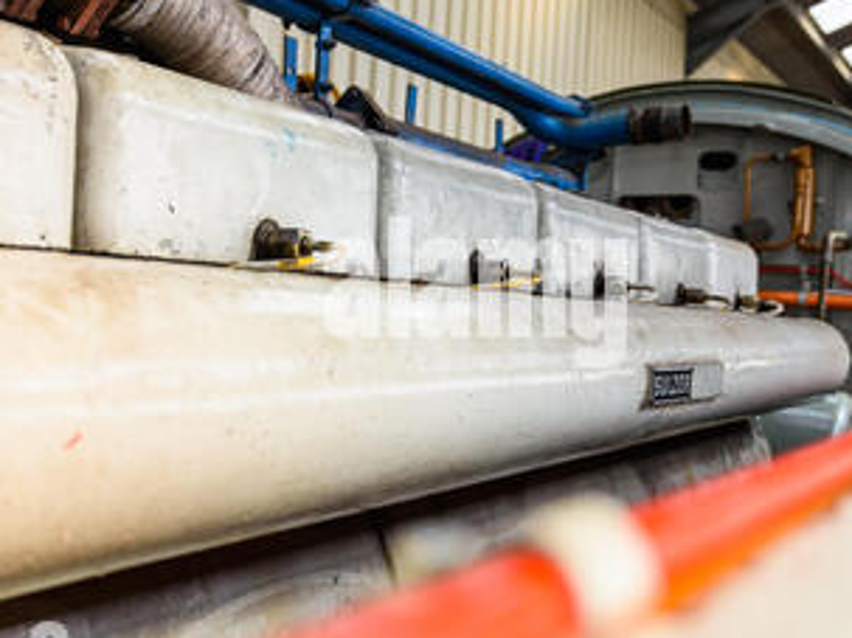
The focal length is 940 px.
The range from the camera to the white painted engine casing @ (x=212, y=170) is 844mm.
